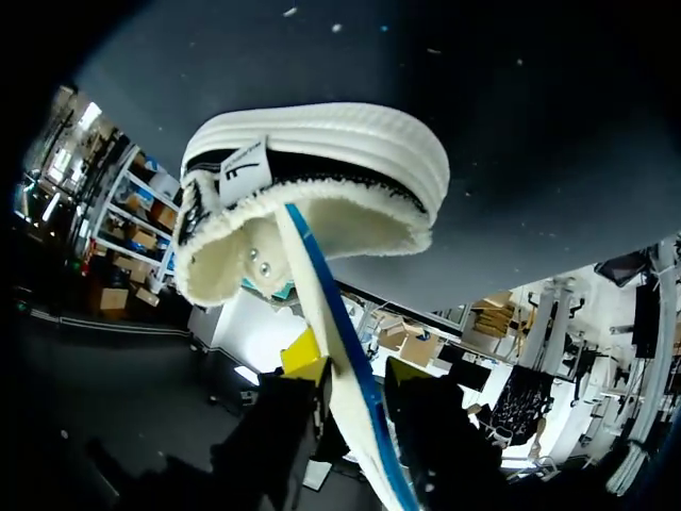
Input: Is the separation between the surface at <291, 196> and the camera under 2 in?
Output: No
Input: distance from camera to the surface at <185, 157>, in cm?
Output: 14.0 cm
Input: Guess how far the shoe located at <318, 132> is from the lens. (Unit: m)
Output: 0.088 m
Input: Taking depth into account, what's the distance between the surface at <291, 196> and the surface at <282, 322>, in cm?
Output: 370.3 cm
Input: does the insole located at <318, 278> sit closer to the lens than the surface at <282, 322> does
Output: Yes
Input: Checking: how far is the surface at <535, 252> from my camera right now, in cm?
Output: 12.6 cm
